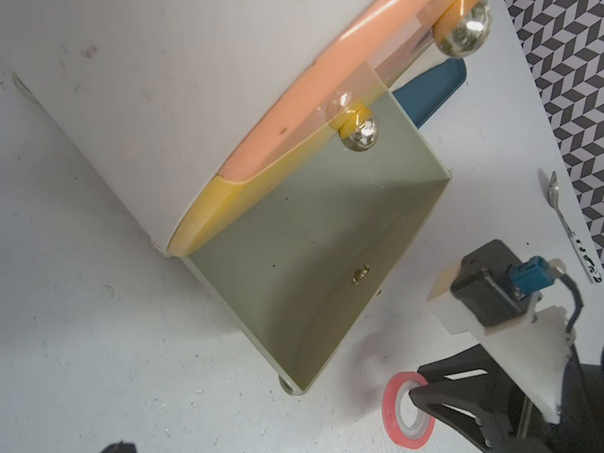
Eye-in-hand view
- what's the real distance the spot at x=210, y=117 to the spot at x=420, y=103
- Just about 42.7 centimetres.
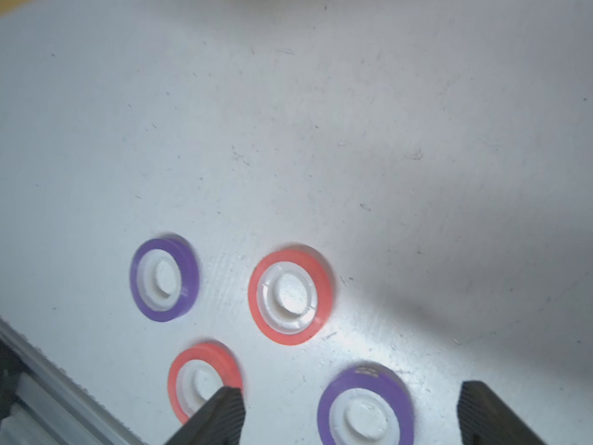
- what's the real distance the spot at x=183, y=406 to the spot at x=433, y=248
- Just about 18.8 centimetres.
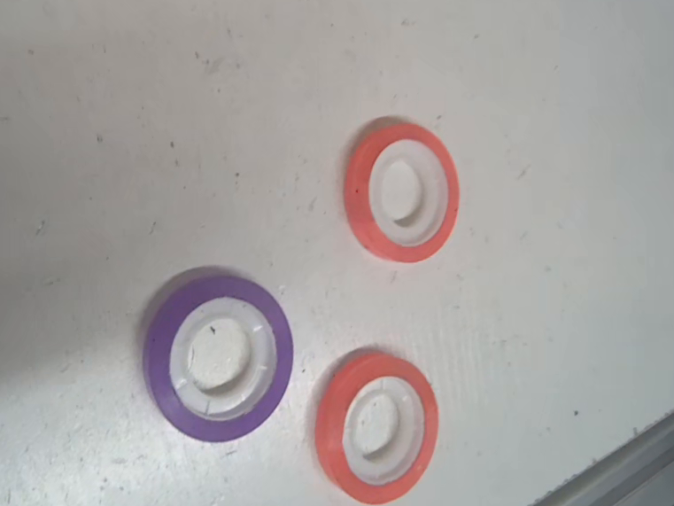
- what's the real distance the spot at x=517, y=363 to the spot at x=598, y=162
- Just about 10.7 centimetres.
